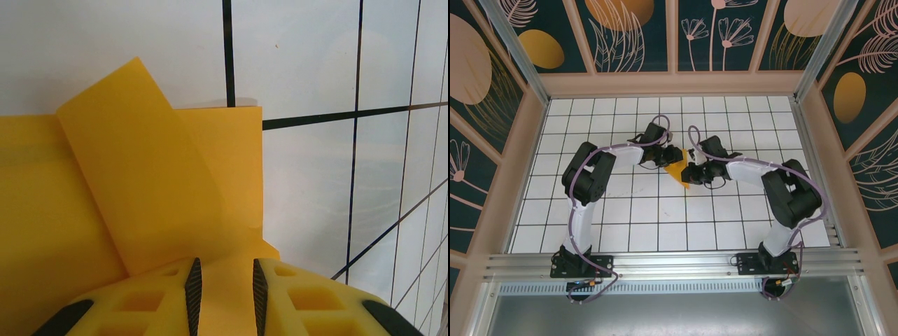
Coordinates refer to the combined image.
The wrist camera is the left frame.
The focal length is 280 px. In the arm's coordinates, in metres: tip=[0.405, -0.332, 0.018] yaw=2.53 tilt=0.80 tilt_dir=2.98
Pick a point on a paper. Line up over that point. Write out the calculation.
Paper: at (140, 175)
Going straight down, the gripper lands at: (215, 264)
Gap right in the picture ~ -0.027 m
Gap up in the picture ~ 0.035 m
Picture right, in the arm's axes = (cos(yaw), sin(yaw)) = (cos(2.53), sin(2.53)) = (-0.819, 0.574)
Picture up, in the arm's axes = (-sin(yaw), cos(yaw)) = (-0.574, -0.819)
Move = gap right * picture right + gap up * picture up = -0.027 * (-0.819, 0.574) + 0.035 * (-0.574, -0.819) = (0.002, -0.044) m
Target = tip + move = (0.405, -0.332) + (0.002, -0.044) = (0.407, -0.376) m
Distance to move = sqrt(0.002**2 + (-0.044)**2) = 0.044 m
Already lined up (within 0.02 m)? 0.044 >= 0.02, so no
